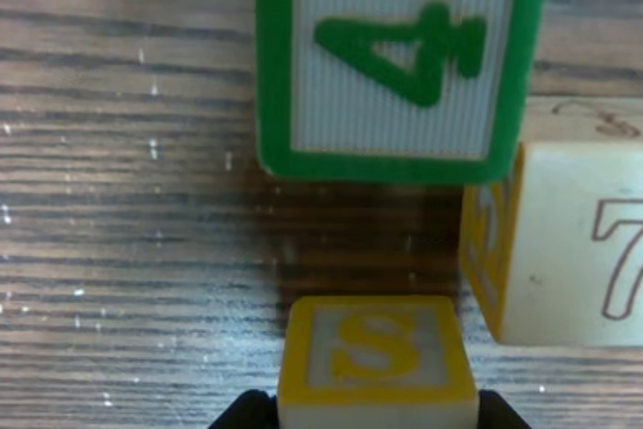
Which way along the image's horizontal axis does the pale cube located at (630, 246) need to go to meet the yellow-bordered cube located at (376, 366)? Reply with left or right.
left
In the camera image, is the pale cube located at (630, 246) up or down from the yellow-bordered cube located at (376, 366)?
up
